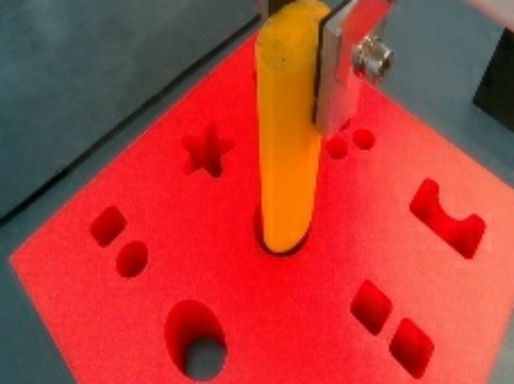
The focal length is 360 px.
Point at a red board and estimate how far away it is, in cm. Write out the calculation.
Position in the image: (385, 330)
Edges: (72, 198), (489, 369)
Apparent size = √((489 − 72)² + (369 − 198)²) = 451 px
Actual size ≈ 24.7 cm
Distance from the camera = focal length × actual size ÷ apparent size = 360 × 24.7 ÷ 451 = 19.7 cm
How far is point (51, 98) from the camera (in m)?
0.28
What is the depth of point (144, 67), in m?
0.32
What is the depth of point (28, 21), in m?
0.27
